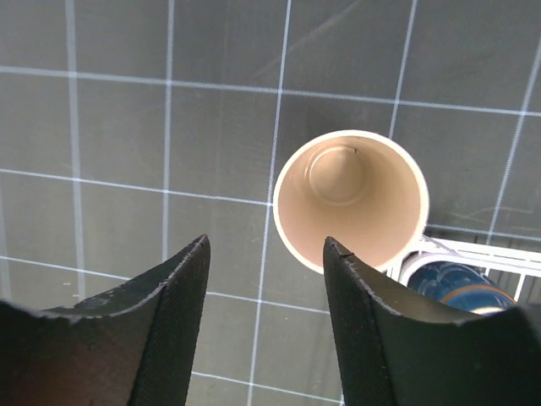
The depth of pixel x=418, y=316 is 6.3 cm.
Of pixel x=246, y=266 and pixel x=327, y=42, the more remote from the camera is pixel x=246, y=266.
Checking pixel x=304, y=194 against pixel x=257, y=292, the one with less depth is pixel x=304, y=194.
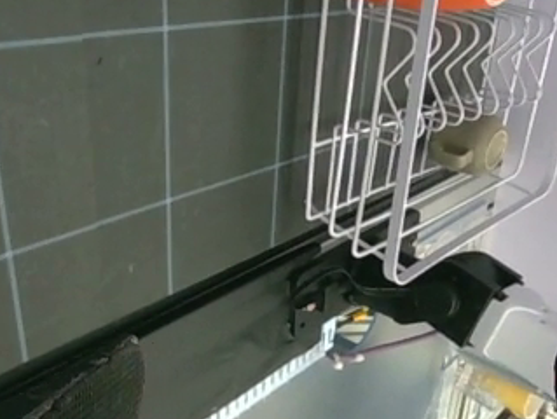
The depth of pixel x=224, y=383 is 56.0 cm.
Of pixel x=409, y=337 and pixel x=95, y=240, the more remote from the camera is pixel x=409, y=337.
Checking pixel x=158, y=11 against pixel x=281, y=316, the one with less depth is pixel x=158, y=11.
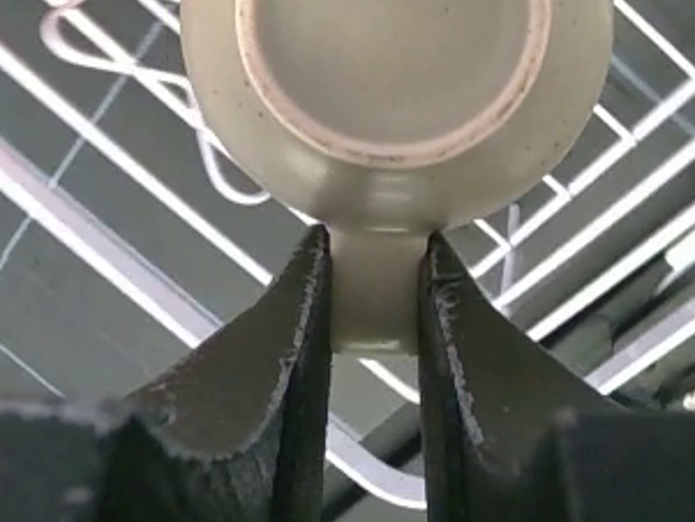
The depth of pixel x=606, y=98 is 30.0 cm.
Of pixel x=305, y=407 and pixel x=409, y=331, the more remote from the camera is pixel x=409, y=331.
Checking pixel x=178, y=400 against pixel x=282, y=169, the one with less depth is pixel x=178, y=400.
